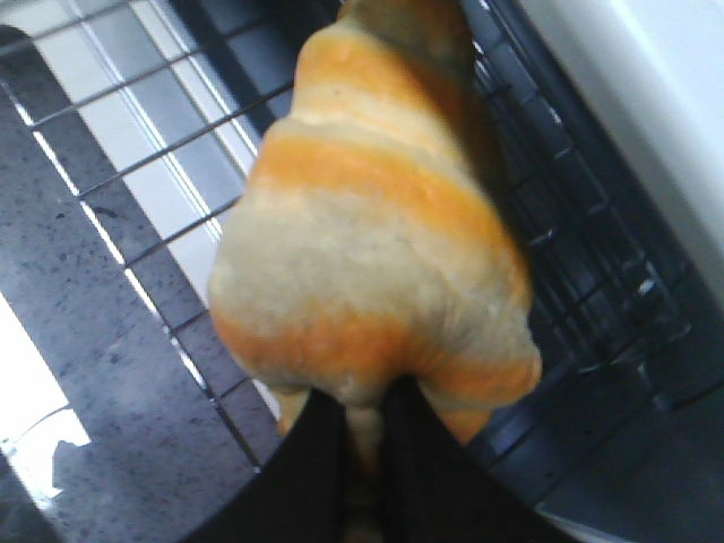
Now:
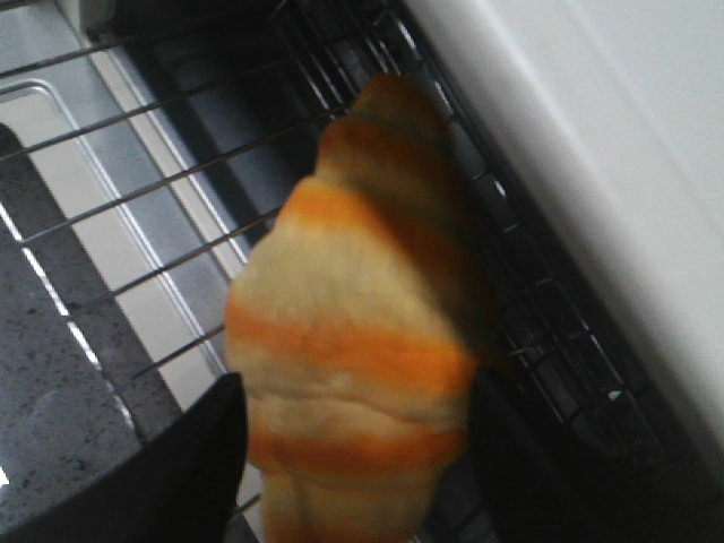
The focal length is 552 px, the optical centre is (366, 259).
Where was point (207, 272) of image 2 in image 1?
[213, 152]
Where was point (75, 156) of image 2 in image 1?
[75, 42]
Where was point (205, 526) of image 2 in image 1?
on the gripper
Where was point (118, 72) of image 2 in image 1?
out of view
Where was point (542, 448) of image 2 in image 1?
on the gripper
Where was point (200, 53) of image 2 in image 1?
out of view
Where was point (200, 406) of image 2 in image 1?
on the gripper
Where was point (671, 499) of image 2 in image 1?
on the gripper
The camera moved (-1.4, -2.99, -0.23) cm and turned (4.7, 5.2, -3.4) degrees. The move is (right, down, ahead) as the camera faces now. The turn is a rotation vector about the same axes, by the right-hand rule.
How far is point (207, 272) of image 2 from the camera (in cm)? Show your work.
In image 1: (213, 152)
Lens distortion: small
Without the rotation = (213, 152) rotated by (-4.7, -5.2, 3.4) degrees = (165, 185)
Shift in y = 185 − 272 = -87 px
Pixels from centre = 185 − 259 = -74 px
Depth = (focal length × move down − pixels from centre × move ahead) / shift = (552 × (-2.99) − (-74) × (-0.23)) / (-87) = (-1650.48 − 17.02) / (-87) = -1667.5 / (-87) = 19.2 cm
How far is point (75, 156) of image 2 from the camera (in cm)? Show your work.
In image 1: (75, 42)
Lens distortion: small
Without the rotation = (75, 42) rotated by (-4.7, -5.2, 3.4) degrees = (31, 64)
Shift in y = 64 − 156 = -92 px
Pixels from centre = 64 − 259 = -195 px
Depth = (focal length × move down − pixels from centre × move ahead) / shift = (552 × (-2.99) − (-195) × (-0.23)) / (-92) = (-1650.48 − 44.85) / (-92) = -1695.33 / (-92) = 18.4 cm
